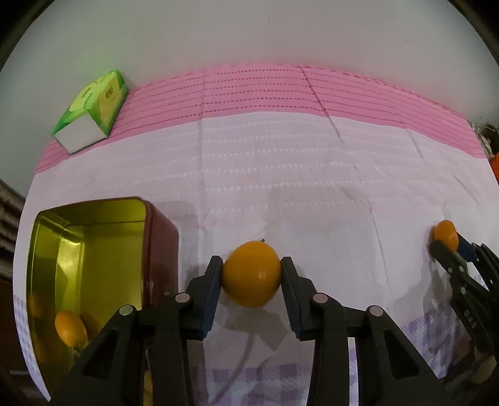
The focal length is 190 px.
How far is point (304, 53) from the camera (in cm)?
23.7
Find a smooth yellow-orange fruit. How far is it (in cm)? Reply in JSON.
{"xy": [251, 274], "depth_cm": 9.9}
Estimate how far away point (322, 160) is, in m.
0.177
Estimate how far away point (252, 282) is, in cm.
9.8
